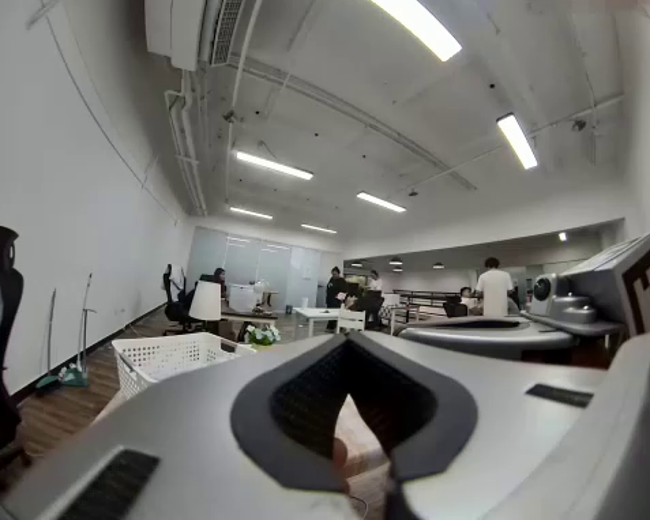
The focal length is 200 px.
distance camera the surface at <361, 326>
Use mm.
It's 2687 millimetres away.

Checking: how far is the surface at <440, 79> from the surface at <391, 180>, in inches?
approx 106.6 inches

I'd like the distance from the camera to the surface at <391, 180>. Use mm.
Somewhere near 4189 millimetres.

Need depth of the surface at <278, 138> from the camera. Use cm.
Approximately 320.2 centimetres.

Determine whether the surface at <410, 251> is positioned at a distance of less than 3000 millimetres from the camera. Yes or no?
no

